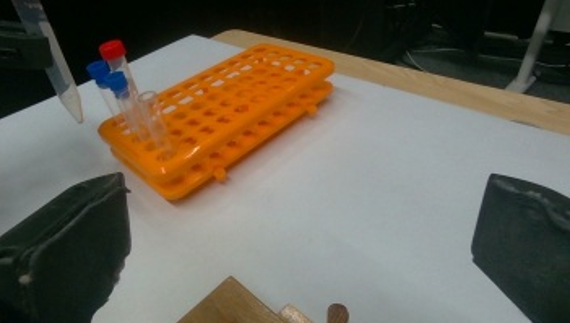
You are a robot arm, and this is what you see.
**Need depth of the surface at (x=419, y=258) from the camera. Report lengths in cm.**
about 25.5 cm

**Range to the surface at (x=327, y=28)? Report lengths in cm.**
about 160.9 cm

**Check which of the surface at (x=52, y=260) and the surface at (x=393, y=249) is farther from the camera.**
the surface at (x=393, y=249)

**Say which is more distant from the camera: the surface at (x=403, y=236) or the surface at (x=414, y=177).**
the surface at (x=414, y=177)

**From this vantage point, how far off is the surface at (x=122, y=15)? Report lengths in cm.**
about 114.9 cm

